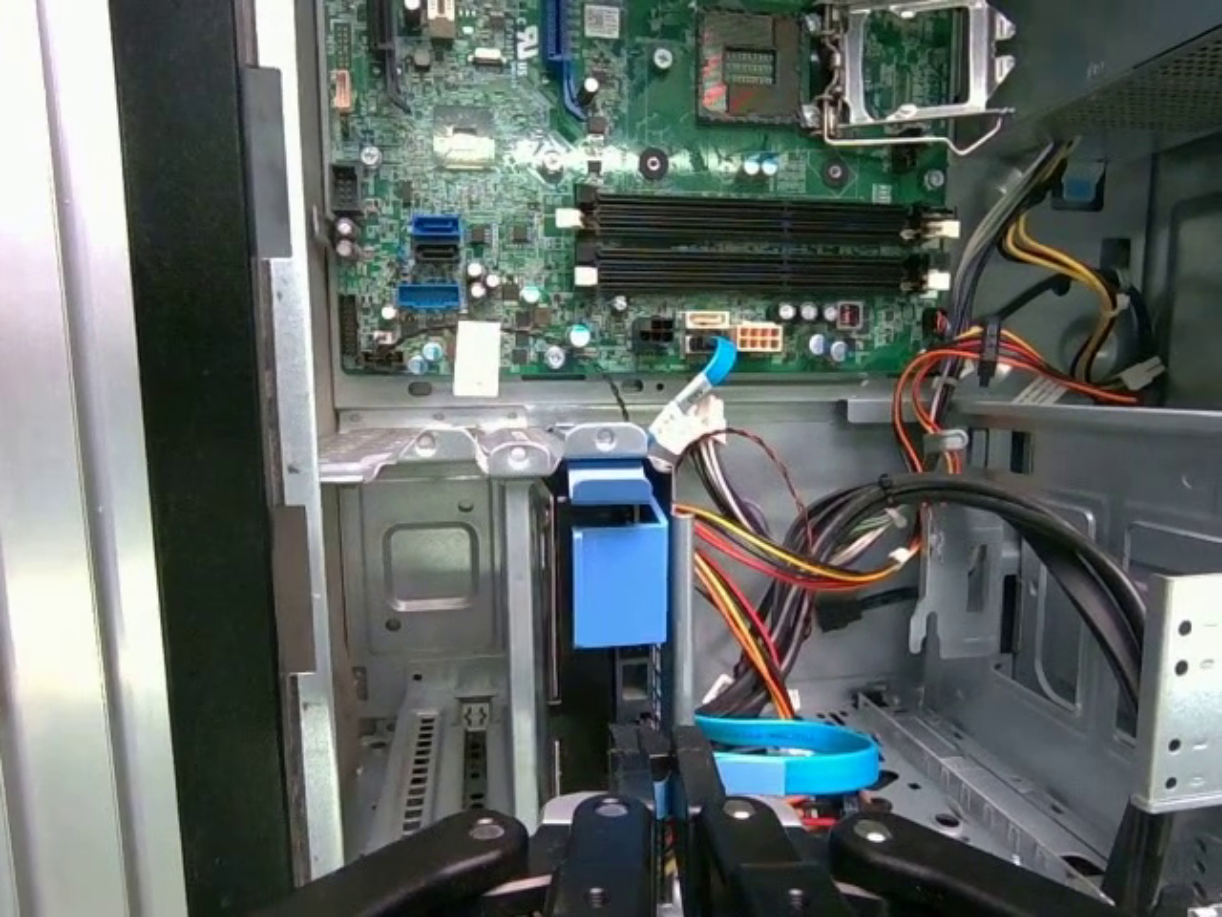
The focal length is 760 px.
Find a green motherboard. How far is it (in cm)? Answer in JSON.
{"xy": [587, 176], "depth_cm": 28.8}
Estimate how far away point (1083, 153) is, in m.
0.321
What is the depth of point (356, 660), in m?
0.307
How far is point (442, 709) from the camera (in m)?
0.304
